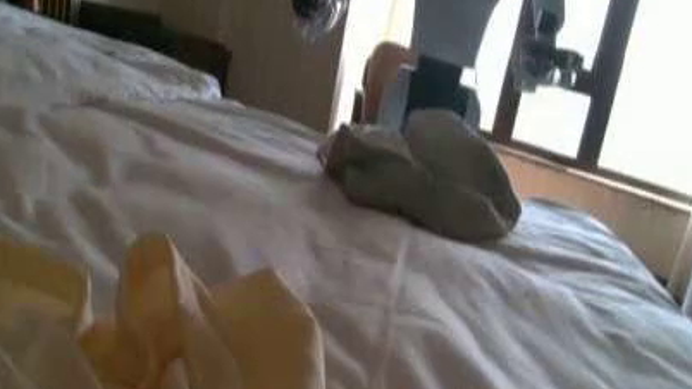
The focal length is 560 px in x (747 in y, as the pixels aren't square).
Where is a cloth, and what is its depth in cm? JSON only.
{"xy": [450, 198], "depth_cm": 86.2}
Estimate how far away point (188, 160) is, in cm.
79.7
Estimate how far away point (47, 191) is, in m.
0.587
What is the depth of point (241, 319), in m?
0.354
